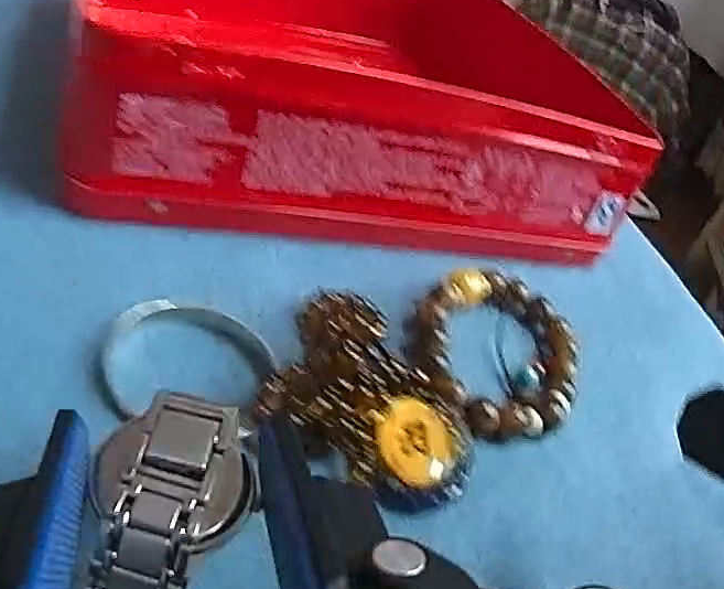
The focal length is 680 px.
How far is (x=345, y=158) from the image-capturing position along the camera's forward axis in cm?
23.0

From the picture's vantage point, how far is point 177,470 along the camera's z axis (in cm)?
11.2

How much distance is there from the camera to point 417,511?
0.175 metres

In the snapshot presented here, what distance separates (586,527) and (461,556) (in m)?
0.049

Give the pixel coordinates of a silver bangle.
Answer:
(182, 345)

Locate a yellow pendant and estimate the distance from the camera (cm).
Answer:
[408, 439], 18.2 cm

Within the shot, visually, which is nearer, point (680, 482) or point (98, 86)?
point (98, 86)

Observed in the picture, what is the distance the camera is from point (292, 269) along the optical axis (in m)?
0.233

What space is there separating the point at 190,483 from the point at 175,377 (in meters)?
0.072

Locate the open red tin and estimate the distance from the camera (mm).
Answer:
[347,108], 217 mm

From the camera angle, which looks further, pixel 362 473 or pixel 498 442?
pixel 498 442

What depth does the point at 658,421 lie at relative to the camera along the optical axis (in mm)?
245

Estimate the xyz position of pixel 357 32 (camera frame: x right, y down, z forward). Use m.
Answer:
(0.003, -0.175, 0.437)

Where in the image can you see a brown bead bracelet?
(496,351)

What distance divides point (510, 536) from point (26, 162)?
8.20 inches

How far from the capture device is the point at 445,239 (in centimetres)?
27.1

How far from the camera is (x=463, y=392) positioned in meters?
0.203

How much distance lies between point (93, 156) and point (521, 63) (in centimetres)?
26.2

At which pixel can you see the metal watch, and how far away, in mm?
(160,522), 102 mm

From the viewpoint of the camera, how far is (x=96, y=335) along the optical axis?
0.587ft

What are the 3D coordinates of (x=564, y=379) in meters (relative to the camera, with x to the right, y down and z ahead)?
(0.072, 0.029, 0.228)
